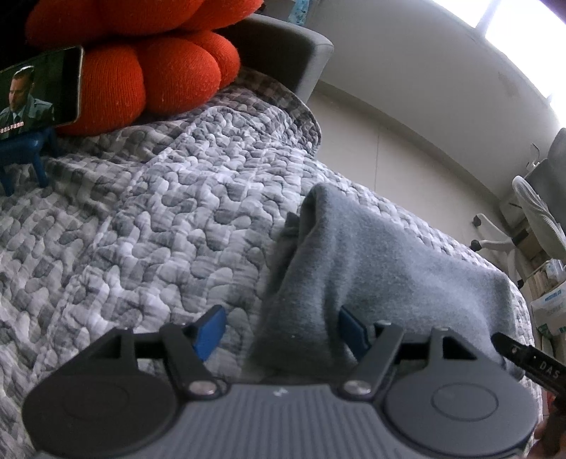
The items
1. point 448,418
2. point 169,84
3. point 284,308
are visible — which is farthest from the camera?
point 169,84

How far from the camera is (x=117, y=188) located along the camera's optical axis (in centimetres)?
19.5

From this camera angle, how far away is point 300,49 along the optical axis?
0.362 m

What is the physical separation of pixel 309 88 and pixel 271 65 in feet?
0.419

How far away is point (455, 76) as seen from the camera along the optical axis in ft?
4.093

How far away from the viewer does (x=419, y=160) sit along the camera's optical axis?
60.73 inches

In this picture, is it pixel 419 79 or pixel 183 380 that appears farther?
pixel 419 79

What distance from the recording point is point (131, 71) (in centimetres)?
20.9

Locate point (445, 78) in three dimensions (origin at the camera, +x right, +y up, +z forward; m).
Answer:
(1.166, 1.195, 1.291)

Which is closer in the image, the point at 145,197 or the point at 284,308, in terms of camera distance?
the point at 284,308

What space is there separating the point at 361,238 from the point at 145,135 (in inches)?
9.59

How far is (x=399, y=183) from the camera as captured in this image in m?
1.248

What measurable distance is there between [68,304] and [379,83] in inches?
80.22

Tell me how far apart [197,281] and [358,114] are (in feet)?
6.116

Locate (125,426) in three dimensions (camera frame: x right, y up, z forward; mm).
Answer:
(-34, -39, 41)

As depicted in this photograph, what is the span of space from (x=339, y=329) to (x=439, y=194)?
5.169 ft

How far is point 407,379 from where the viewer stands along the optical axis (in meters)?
0.059

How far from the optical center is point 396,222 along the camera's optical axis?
297 millimetres

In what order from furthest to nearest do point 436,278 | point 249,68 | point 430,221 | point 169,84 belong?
point 430,221, point 249,68, point 169,84, point 436,278

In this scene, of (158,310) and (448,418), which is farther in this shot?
(158,310)

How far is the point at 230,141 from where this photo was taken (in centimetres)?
29.9

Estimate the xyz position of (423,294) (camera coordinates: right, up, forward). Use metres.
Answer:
(0.108, -0.035, 0.176)

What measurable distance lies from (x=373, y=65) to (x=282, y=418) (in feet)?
6.659
